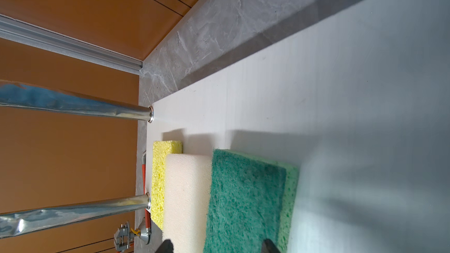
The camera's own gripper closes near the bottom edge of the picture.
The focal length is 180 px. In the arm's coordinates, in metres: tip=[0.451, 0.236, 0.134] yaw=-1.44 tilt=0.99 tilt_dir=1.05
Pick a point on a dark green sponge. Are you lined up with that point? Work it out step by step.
Dark green sponge: pixel (242, 213)
Going straight down, the gripper lands at: (257, 234)
Error right in the picture ≈ -0.013 m
Error up in the picture ≈ 0.010 m
Picture right, in the arm's axes = (cos(yaw), sin(yaw)) = (cos(-1.44), sin(-1.44)) = (0.130, -0.991)
Picture up, in the arm's axes = (-sin(yaw), cos(yaw)) = (0.991, 0.130)
Move = error right · picture right + error up · picture up = -0.013 · (0.130, -0.991) + 0.010 · (0.991, 0.130) = (0.008, 0.014) m
Goal = tip + move = (0.451, 0.236) + (0.008, 0.014) = (0.459, 0.250) m
Length of the move = √(0.008² + 0.014²) = 0.016 m
Lined up (within 0.02 m)? 0.016 < 0.02, so yes
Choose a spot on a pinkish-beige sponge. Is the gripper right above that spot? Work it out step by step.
Pinkish-beige sponge: pixel (186, 199)
Going straight down, the gripper lands at: (257, 234)
Error right in the picture ≈ -0.092 m
Error up in the picture ≈ 0.007 m
Picture right, in the arm's axes = (cos(yaw), sin(yaw)) = (cos(-1.44), sin(-1.44)) = (0.130, -0.991)
Picture up, in the arm's axes = (-sin(yaw), cos(yaw)) = (0.991, 0.130)
Move = error right · picture right + error up · picture up = -0.092 · (0.130, -0.991) + 0.007 · (0.991, 0.130) = (-0.005, 0.092) m
Goal = tip + move = (0.451, 0.236) + (-0.005, 0.092) = (0.446, 0.328) m
Length of the move = √((-0.005)² + 0.092²) = 0.092 m
Lined up (within 0.02 m)? 0.092 ≥ 0.02, so no
